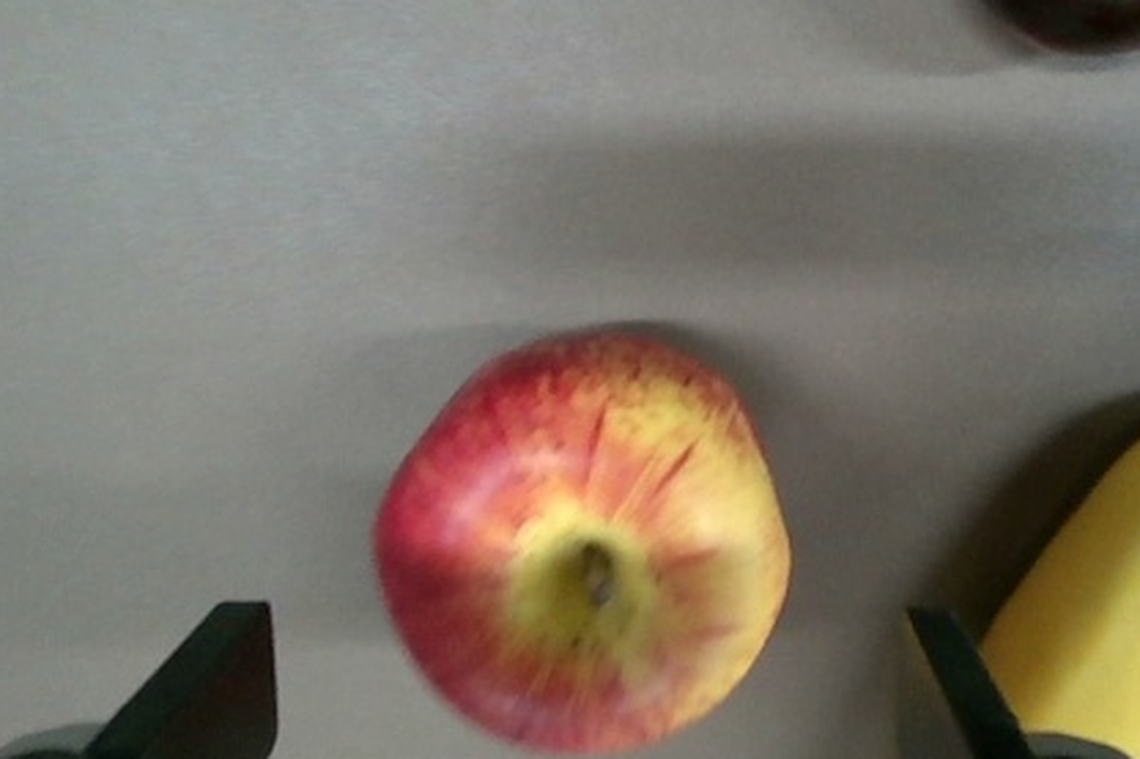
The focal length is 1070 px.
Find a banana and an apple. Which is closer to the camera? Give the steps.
Banana: at (1116, 648), depth ~ 20.4 cm
Apple: at (579, 527), depth ~ 17.7 cm
Comparison: 17.7 < 20.4
Closer: apple
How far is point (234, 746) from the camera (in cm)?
13.6
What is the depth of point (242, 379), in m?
0.237
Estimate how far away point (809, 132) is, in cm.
23.1
